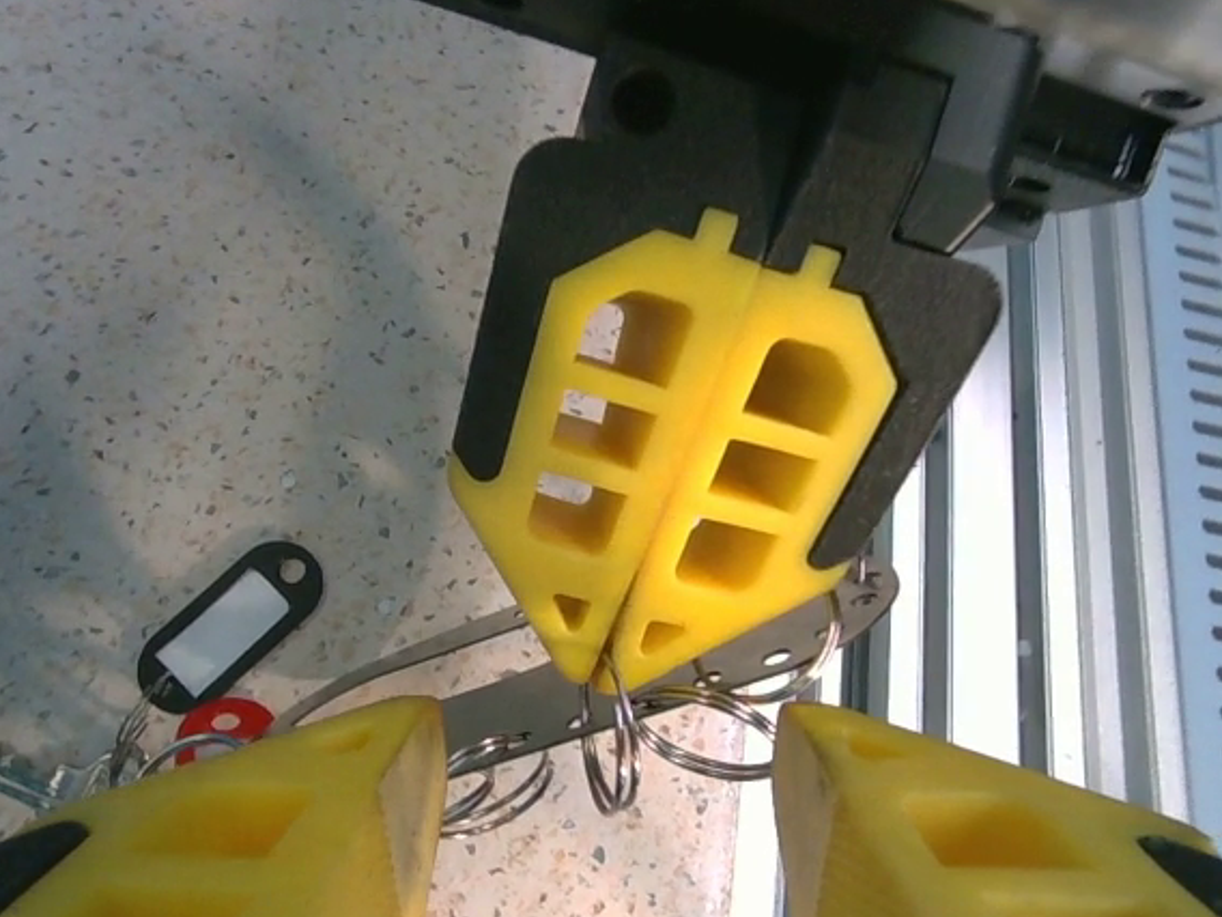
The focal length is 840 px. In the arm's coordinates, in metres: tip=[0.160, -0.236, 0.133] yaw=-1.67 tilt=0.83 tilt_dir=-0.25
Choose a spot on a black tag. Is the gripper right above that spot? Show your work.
Black tag: at (233, 625)
Going straight down, the gripper lands at: (532, 742)
Gap right in the picture ≈ -0.074 m
Gap up in the picture ≈ 0.027 m
Picture right, in the arm's axes = (cos(yaw), sin(yaw)) = (cos(-1.67), sin(-1.67)) = (-0.099, -0.995)
Picture up, in the arm's axes = (-sin(yaw), cos(yaw)) = (0.995, -0.099)
Move = gap right * picture right + gap up * picture up = -0.074 * (-0.099, -0.995) + 0.027 * (0.995, -0.099) = (0.034, 0.071) m
Target = tip + move = (0.160, -0.236) + (0.034, 0.071) = (0.194, -0.165) m
Length of the move = sqrt(0.034^2 + 0.071^2) = 0.079 m
Lined up (within 0.02 m)? 0.079 >= 0.02, so no
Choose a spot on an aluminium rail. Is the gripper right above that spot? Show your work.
Aluminium rail: at (1180, 485)
Going straight down, the gripper lands at: (532, 742)
Gap right in the picture ≈ 0.200 m
Gap up in the picture ≈ 0.076 m
Picture right, in the arm's axes = (cos(yaw), sin(yaw)) = (cos(-1.67), sin(-1.67)) = (-0.099, -0.995)
Picture up, in the arm's axes = (-sin(yaw), cos(yaw)) = (0.995, -0.099)
Move = gap right * picture right + gap up * picture up = 0.200 * (-0.099, -0.995) + 0.076 * (0.995, -0.099) = (0.056, -0.207) m
Target = tip + move = (0.160, -0.236) + (0.056, -0.207) = (0.216, -0.443) m
Length of the move = sqrt(0.056^2 + (-0.207)^2) = 0.214 m
Lined up (within 0.02 m)? 0.214 >= 0.02, so no
